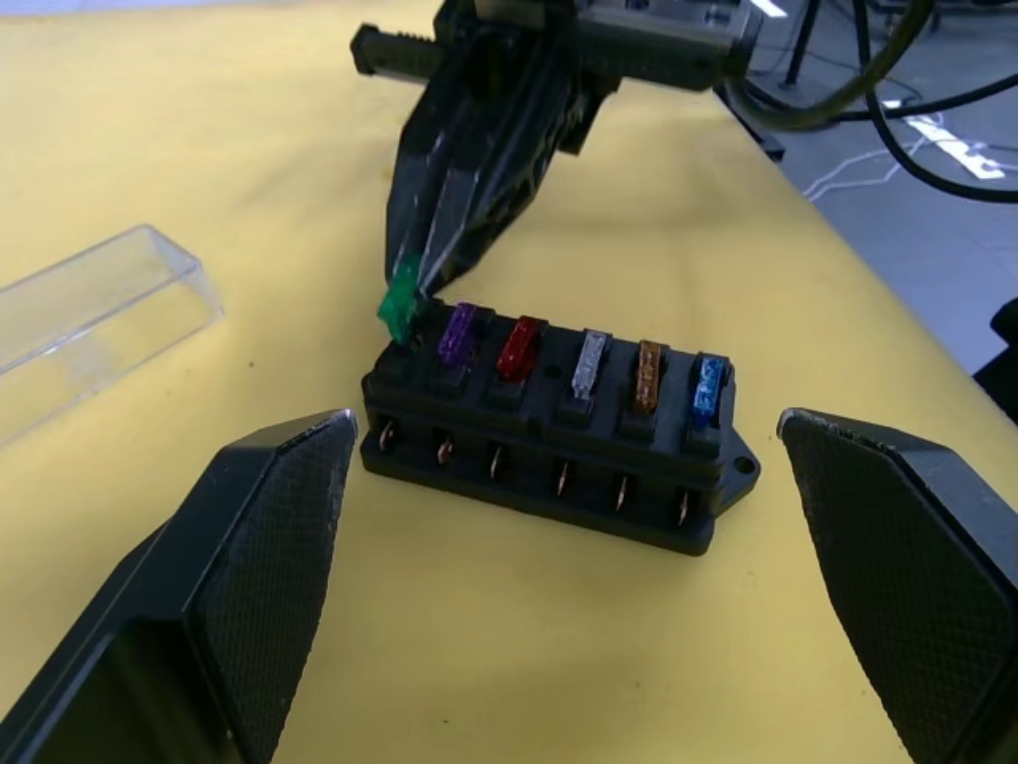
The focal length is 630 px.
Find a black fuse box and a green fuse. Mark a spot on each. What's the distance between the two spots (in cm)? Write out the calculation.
Black fuse box: pixel (598, 465), depth ≈ 14.5 cm
Green fuse: pixel (398, 311), depth ≈ 14.1 cm
Offset across the image ≈ 5.7 cm
Depth offset = 14.5 - 14.1 = 0.4 cm
Total distance = √(offset across the image² + depth offset²) = √(5.7² + 0.4²) = 5.7 cm
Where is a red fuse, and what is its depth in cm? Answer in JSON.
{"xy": [517, 358], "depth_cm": 15.0}
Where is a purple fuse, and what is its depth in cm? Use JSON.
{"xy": [457, 341], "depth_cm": 15.1}
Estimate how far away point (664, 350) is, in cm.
15.4
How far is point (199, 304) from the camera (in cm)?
21.1
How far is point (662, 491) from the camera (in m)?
0.147
